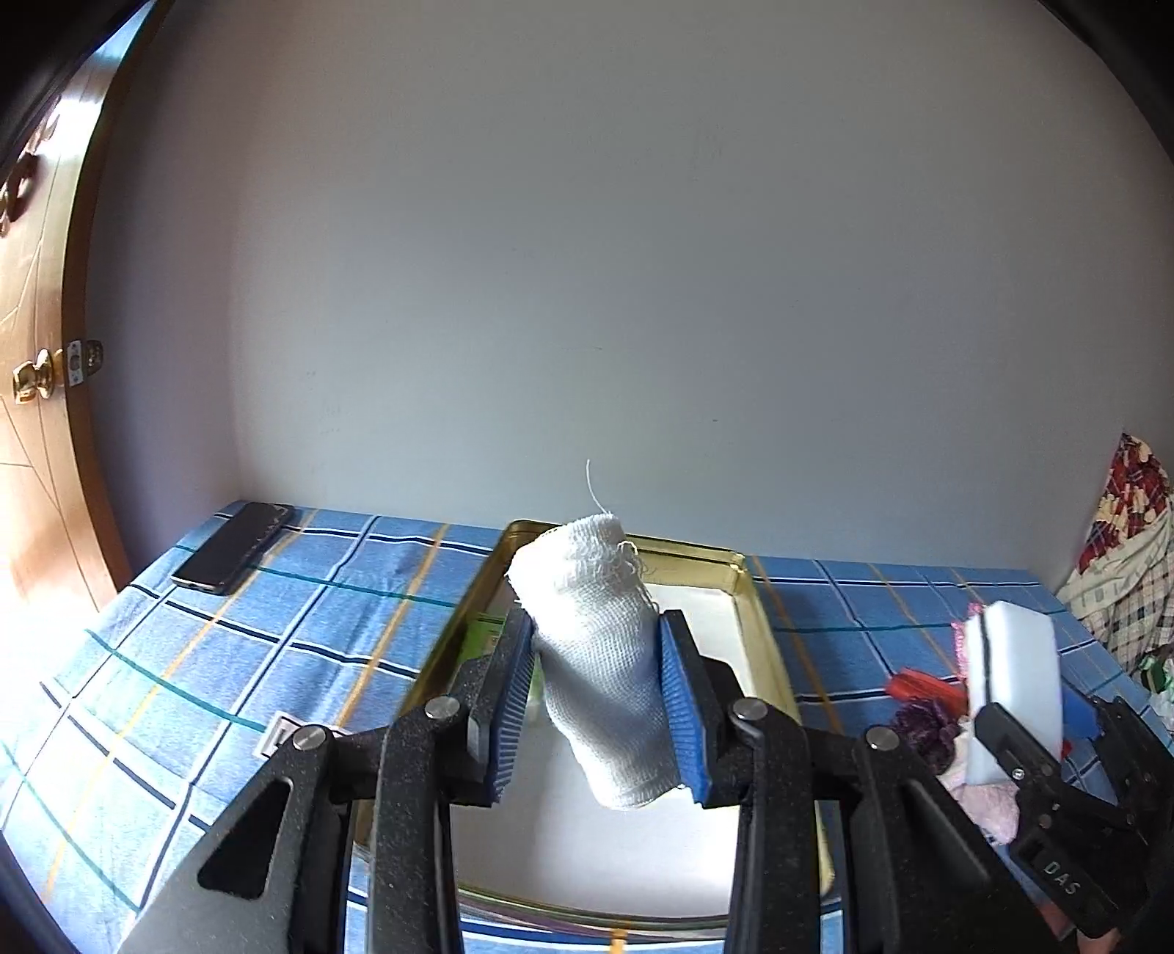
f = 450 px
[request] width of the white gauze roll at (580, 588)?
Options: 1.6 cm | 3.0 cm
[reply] 3.0 cm
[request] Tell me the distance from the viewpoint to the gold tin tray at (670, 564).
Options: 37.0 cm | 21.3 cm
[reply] 37.0 cm
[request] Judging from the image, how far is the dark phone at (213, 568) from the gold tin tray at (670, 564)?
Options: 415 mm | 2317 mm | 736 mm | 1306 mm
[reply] 415 mm
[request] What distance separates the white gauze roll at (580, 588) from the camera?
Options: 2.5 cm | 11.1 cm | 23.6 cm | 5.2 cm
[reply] 11.1 cm
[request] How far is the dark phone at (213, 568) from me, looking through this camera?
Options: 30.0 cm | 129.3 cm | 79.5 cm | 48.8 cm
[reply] 30.0 cm
